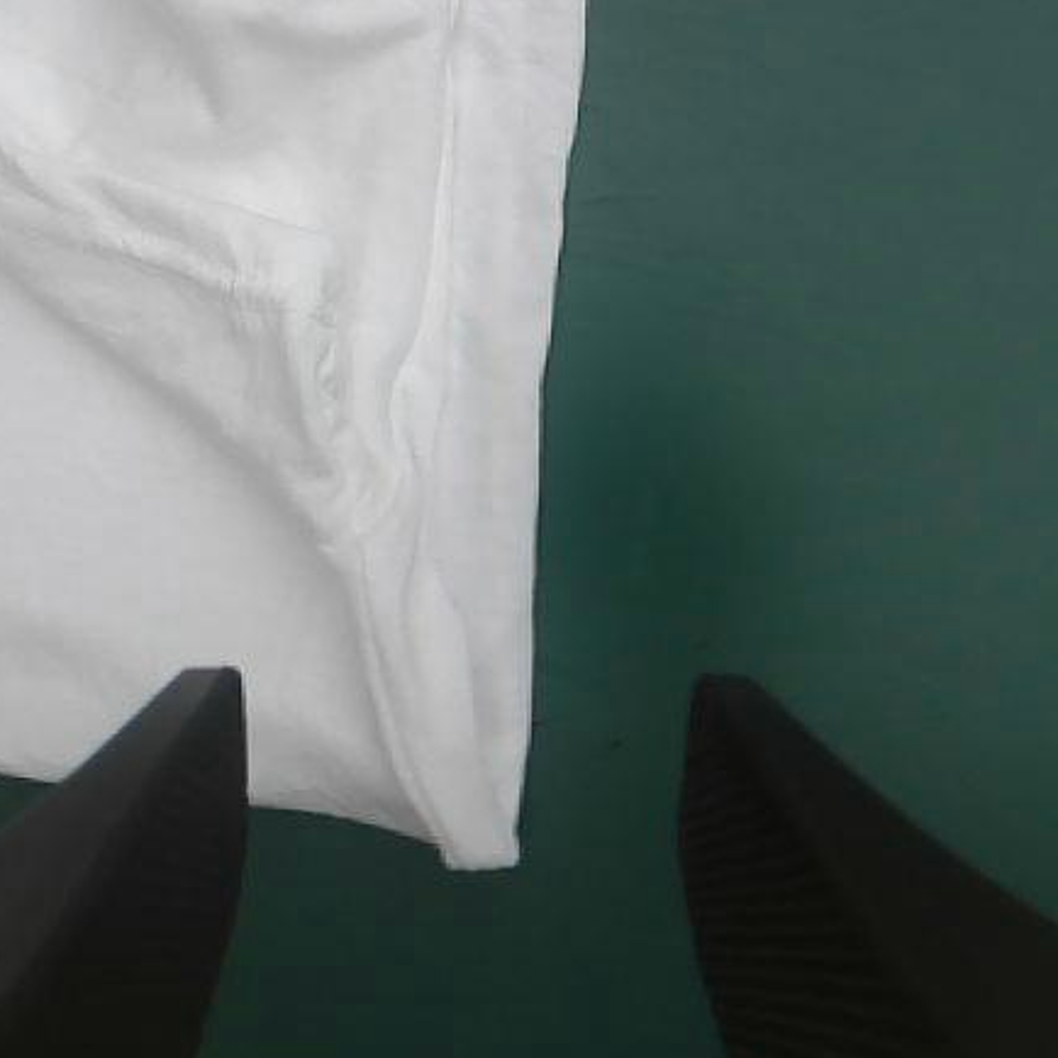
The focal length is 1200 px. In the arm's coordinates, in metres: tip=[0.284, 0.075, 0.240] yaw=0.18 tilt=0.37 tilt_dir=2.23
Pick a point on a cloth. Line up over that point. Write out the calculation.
Cloth: at (142, 401)
Going straight down, the gripper lands at: (576, 557)
Error right in the picture ≈ -0.104 m
Error up in the picture ≈ 0.034 m
Picture right, in the arm's axes = (cos(yaw), sin(yaw)) = (cos(0.18), sin(0.18)) = (0.984, 0.179)
Picture up, in the arm's axes = (-sin(yaw), cos(yaw)) = (-0.179, 0.984)
Move = error right × picture right + error up × picture up = -0.104 × (0.984, 0.179) + 0.034 × (-0.179, 0.984) = (-0.108, 0.015) m
Target = tip + move = (0.284, 0.075) + (-0.108, 0.015) = (0.176, 0.090) m
Length of the move = √((-0.108)² + 0.015²) = 0.109 m
Lined up before moving (within 0.02 m)? 0.109 ≥ 0.02, so no
